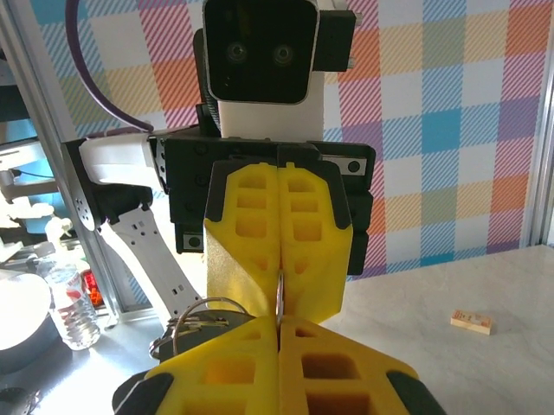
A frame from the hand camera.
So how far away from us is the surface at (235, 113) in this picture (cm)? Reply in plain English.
The surface at (235, 113) has a depth from the camera of 15.6cm.

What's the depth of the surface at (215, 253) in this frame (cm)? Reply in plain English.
The camera is separated from the surface at (215, 253) by 10.7cm.

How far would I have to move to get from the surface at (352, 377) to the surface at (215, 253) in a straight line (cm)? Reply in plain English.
The actual distance between the surface at (352, 377) and the surface at (215, 253) is close to 5.5cm.

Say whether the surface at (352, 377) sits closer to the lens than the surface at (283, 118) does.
Yes

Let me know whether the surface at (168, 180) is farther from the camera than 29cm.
No

